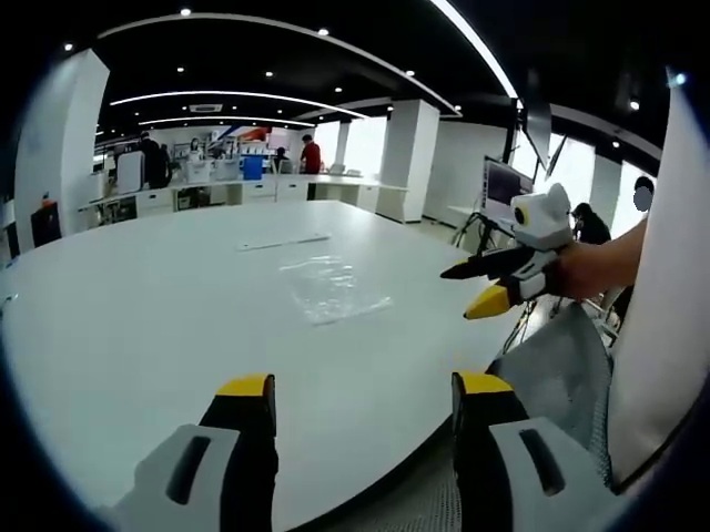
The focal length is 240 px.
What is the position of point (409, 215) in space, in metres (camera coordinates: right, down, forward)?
(0.957, -0.998, 4.453)

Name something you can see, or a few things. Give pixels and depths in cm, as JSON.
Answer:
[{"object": "white bench", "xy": [166, 321], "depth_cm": 27.1}]

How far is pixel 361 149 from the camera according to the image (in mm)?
5389

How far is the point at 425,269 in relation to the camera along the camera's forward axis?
618mm

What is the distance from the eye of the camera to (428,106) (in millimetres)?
3656

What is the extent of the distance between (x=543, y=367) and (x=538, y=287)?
10.2cm

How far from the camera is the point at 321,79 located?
3498mm

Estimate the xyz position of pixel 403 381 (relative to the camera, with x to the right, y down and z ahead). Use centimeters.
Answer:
(5.4, 14.8, 27.2)

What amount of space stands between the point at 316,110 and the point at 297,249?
21.281 feet

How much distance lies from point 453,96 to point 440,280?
4.578m

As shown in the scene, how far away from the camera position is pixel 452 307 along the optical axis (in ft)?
1.503

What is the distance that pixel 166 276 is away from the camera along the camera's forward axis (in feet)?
1.237

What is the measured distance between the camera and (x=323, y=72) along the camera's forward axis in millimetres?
3181

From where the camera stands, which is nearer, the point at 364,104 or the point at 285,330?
the point at 285,330

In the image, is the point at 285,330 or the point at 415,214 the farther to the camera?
the point at 415,214

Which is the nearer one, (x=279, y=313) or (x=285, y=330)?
(x=285, y=330)

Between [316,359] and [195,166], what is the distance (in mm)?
2448

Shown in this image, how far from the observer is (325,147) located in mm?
5952
